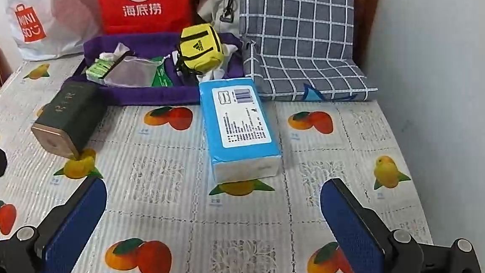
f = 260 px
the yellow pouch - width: 85 mm.
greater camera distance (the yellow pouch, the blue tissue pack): The yellow pouch.
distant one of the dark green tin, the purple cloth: The purple cloth.
